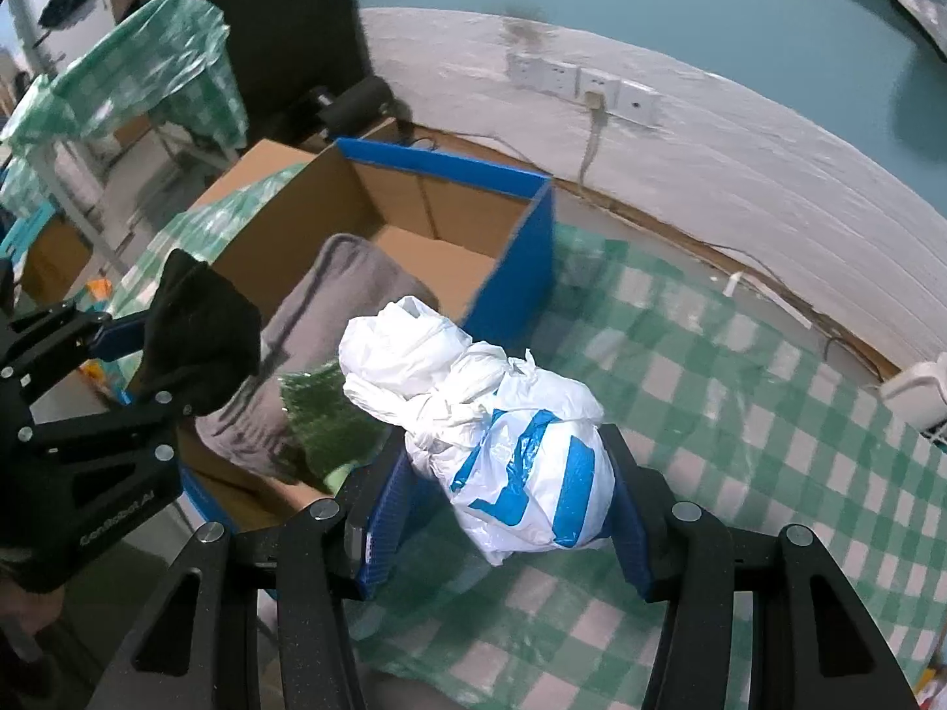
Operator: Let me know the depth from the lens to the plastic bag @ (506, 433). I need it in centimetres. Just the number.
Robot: 9.2
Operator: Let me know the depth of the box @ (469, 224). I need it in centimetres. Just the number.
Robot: 34.3
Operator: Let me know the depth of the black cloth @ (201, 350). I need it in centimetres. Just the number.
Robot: 12.9
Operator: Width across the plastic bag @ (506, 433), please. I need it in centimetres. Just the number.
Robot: 4.2
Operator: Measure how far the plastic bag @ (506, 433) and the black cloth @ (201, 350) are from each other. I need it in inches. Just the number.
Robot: 5.1
